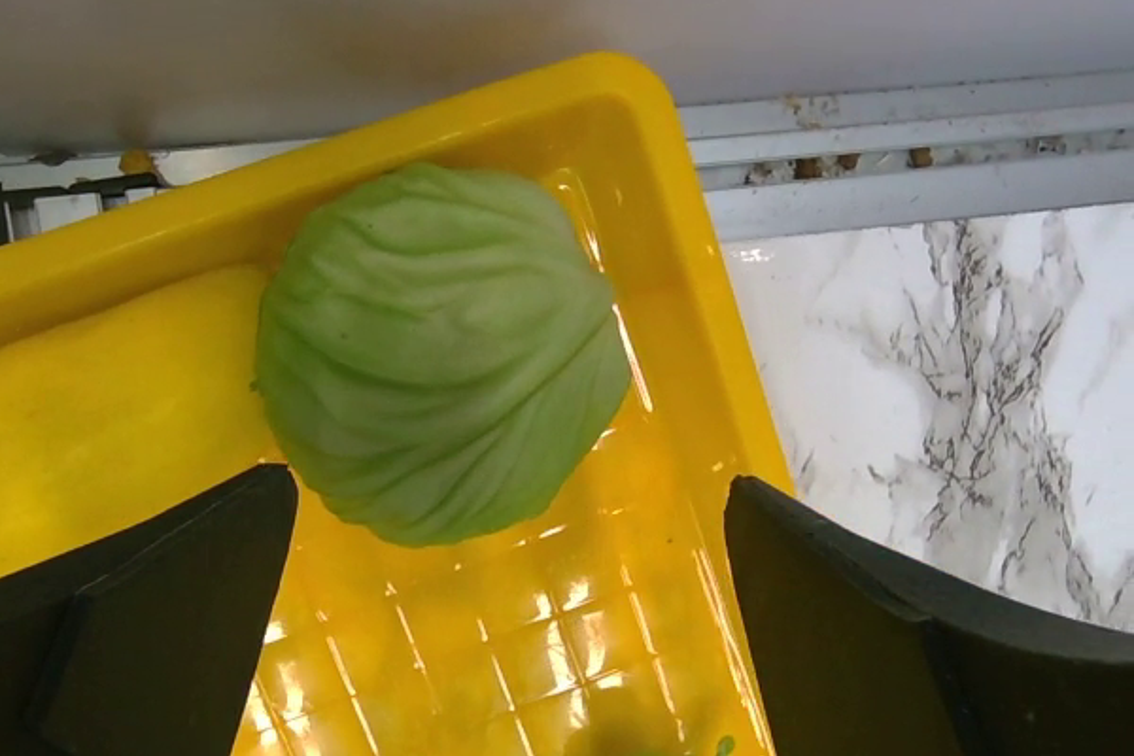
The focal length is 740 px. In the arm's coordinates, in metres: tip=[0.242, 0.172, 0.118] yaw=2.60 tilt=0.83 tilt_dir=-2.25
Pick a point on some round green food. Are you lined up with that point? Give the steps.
Round green food: at (443, 369)
Spot straight below the gripper: (491, 476)
Offset right in the picture ≈ -0.011 m
Offset up in the picture ≈ 0.025 m
Picture right, in the arm's axes = (cos(yaw), sin(yaw)) = (cos(2.60), sin(2.60)) = (-0.857, 0.516)
Picture up, in the arm's axes = (-sin(yaw), cos(yaw)) = (-0.516, -0.857)
Move = offset right × picture right + offset up × picture up = -0.011 × (-0.857, 0.516) + 0.025 × (-0.516, -0.857) = (-0.003, -0.027) m
Goal = tip + move = (0.242, 0.172) + (-0.003, -0.027) = (0.239, 0.145) m
Length of the move = √((-0.003)² + (-0.027)²) = 0.027 m
Lined up (within 0.02 m)? 0.027 ≥ 0.02, so no
